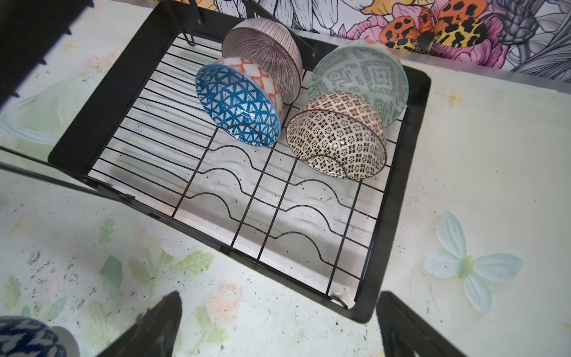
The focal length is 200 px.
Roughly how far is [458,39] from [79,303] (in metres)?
0.678

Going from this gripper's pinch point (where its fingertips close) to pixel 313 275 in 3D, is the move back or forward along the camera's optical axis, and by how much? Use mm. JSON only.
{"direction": "forward", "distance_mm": 167}

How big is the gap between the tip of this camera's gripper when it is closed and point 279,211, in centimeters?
18.9

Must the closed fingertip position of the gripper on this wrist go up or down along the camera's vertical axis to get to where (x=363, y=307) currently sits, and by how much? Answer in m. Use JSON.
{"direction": "down", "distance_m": 0.062}

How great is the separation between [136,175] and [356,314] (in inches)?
13.33

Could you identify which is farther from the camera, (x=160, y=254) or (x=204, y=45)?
(x=204, y=45)

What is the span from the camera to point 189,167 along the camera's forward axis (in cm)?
30.5

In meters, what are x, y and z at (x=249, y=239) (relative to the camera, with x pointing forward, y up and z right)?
(0.276, -0.065, -0.042)

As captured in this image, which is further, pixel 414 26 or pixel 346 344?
pixel 414 26

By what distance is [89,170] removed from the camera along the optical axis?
289 millimetres

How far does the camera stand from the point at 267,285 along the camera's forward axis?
262mm

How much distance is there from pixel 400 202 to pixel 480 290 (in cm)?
16.4

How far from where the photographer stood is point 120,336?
256mm

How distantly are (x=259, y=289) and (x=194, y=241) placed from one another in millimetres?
109

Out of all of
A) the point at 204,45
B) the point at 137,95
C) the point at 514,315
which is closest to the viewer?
the point at 514,315

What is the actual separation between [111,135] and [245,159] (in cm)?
20.5

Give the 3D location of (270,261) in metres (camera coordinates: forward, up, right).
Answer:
(0.268, -0.091, -0.012)

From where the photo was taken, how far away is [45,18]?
0.410 meters

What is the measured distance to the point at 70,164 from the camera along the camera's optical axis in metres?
0.268

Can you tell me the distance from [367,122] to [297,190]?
13.4 centimetres

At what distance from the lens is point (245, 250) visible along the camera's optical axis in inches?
10.75

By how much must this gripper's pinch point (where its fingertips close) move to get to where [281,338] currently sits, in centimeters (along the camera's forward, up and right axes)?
(15.2, -12.1, 0.4)

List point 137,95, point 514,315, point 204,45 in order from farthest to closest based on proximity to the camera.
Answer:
1. point 204,45
2. point 137,95
3. point 514,315

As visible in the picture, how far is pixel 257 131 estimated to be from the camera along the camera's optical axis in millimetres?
291

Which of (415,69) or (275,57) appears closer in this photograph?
(415,69)

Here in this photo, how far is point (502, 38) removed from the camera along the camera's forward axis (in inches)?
12.22

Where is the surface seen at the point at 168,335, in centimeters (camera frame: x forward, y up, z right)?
(8.2, -5.6, -4.5)
